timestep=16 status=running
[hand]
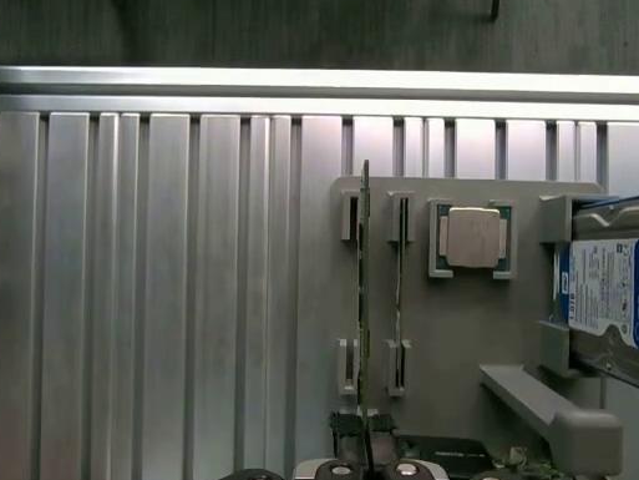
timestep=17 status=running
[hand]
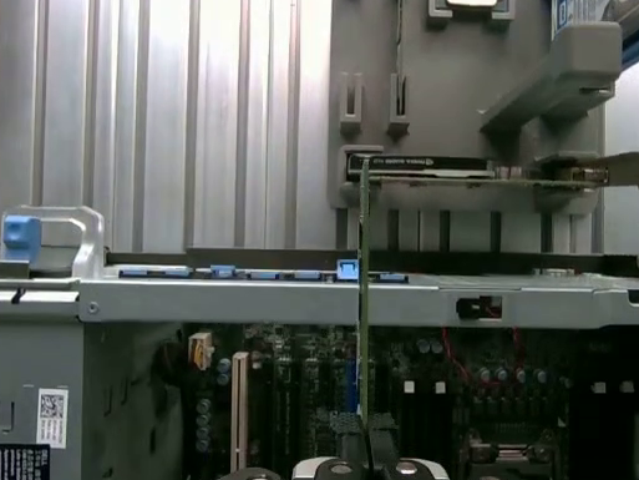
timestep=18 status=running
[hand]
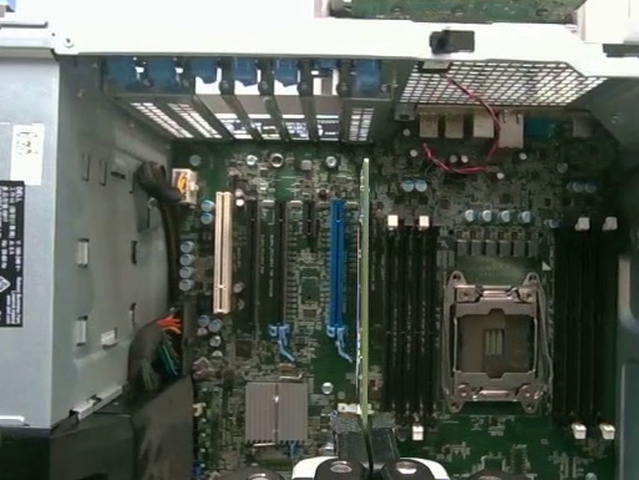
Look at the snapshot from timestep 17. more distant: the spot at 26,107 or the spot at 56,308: The spot at 26,107
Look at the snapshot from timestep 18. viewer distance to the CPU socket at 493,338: 13.8 inches
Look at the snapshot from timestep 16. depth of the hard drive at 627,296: 10.4 inches
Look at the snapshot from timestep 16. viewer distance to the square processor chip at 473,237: 13.9 inches
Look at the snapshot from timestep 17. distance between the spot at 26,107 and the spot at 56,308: 9.8 inches
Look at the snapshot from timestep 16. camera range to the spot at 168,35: 48.8 inches
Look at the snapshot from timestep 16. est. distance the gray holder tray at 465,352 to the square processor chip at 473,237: 3.4 inches
